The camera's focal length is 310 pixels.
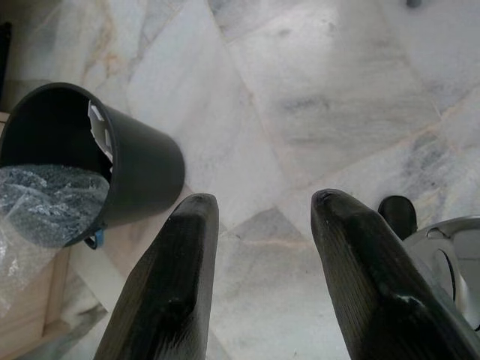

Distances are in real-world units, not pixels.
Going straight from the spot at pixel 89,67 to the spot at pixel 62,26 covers seventeen centimetres.
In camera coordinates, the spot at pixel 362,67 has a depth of sixty-three centimetres.
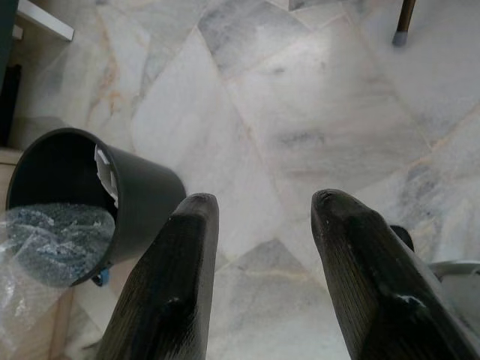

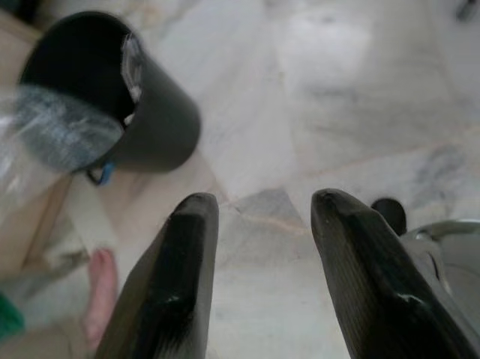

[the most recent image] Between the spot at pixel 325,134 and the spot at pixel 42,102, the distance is fifty-five centimetres.
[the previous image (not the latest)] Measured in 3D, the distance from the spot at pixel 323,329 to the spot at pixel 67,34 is one hundred seven centimetres.
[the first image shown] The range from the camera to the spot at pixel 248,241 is seventy centimetres.
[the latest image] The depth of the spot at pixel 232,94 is seventy-three centimetres.
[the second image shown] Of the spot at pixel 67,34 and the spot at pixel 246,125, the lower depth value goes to the spot at pixel 246,125.
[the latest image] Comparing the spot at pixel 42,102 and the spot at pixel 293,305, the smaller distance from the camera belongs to the spot at pixel 42,102.
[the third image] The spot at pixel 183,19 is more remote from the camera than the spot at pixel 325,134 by fourteen centimetres.
